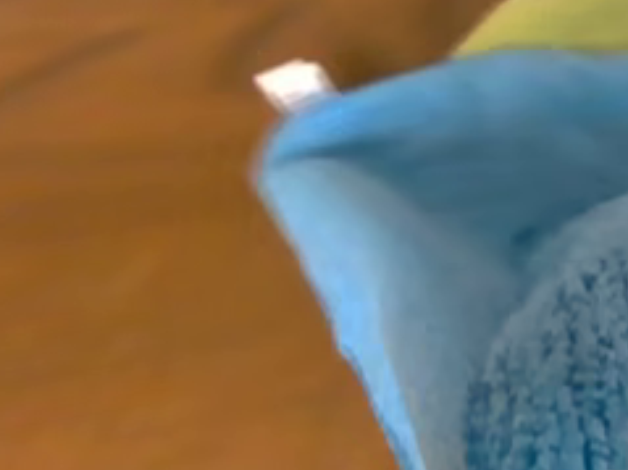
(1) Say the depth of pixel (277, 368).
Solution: Around 35.1cm
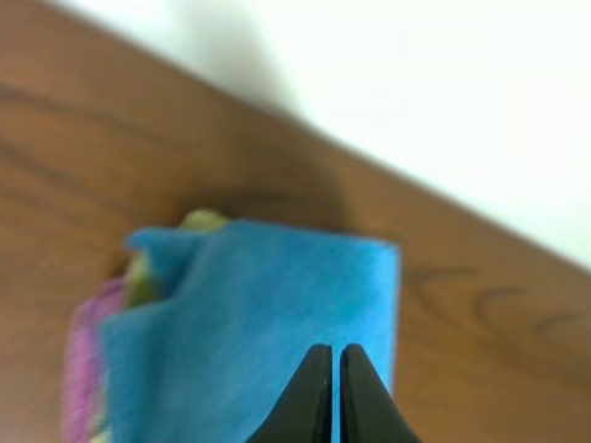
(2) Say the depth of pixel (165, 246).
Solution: Around 21.8cm
